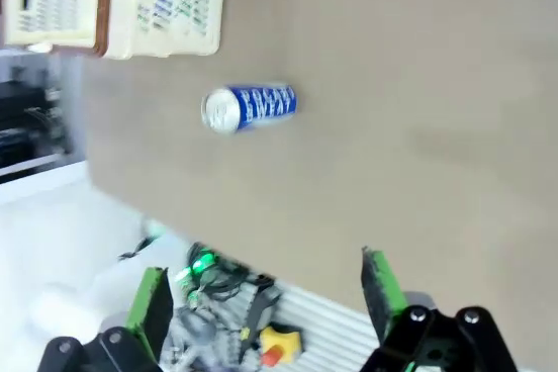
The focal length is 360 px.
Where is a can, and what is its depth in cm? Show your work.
Location: (234, 108)
Opposite edges: (248, 85), (249, 128)
Apparent size = sqrt((249 - 248)^2 + (128 - 85)^2) = 43 px
True size: about 4.6 cm
Depth = focal length * true size / apparent size = 360 * 4.6 / 43 = 38.5 cm
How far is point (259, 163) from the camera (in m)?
0.53
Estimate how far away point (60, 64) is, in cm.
257.8
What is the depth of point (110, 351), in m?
0.09
